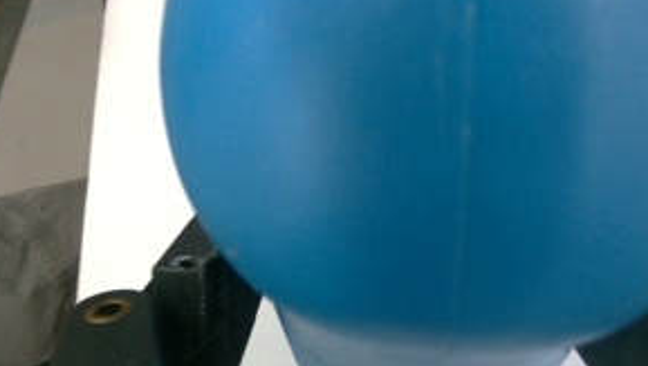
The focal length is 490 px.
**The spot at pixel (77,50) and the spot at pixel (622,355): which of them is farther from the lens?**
The spot at pixel (77,50).

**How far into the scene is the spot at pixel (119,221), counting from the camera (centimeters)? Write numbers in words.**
Twenty-three centimetres.

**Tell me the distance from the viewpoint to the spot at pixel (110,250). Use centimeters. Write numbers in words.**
Twenty-two centimetres.

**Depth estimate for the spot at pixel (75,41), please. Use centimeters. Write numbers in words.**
One hundred thirty-nine centimetres.

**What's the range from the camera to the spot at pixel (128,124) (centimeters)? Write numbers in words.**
Twenty-six centimetres.

